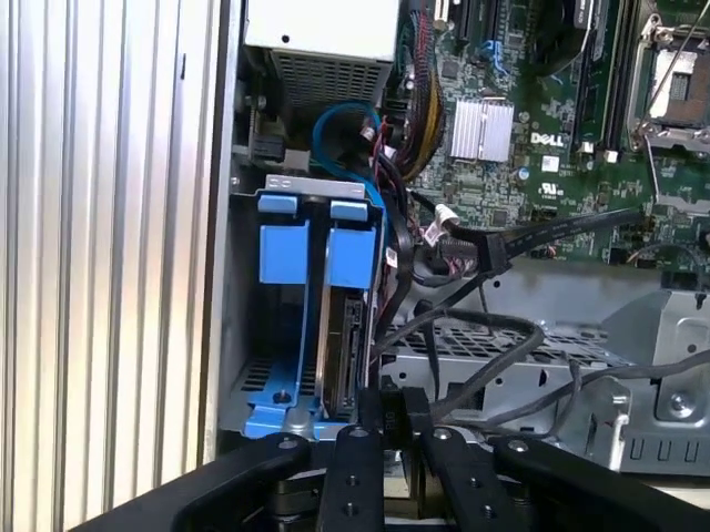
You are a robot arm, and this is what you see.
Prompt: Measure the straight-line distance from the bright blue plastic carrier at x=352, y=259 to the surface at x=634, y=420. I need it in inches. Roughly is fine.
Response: About 9 in, straight-line.

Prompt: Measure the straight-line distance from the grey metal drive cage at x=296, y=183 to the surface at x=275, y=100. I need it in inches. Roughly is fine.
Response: About 2 in, straight-line.

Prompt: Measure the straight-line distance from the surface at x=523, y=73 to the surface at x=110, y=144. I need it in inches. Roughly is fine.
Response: About 12 in, straight-line.

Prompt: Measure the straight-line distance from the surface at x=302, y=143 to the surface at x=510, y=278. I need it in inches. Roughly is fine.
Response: About 8 in, straight-line.

